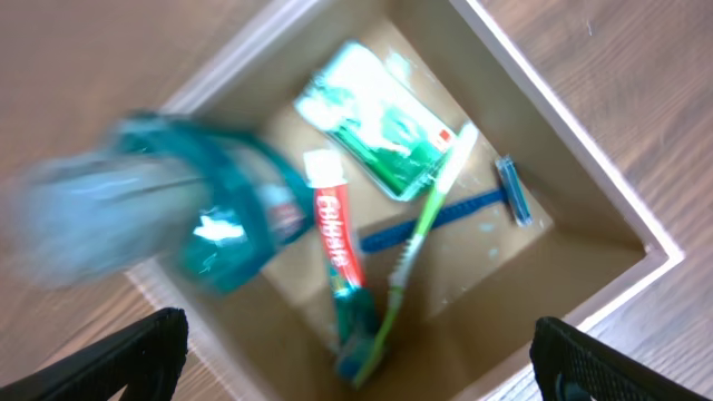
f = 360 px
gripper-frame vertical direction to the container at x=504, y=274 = down
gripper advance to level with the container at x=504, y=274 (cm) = 13.0
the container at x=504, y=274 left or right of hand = right
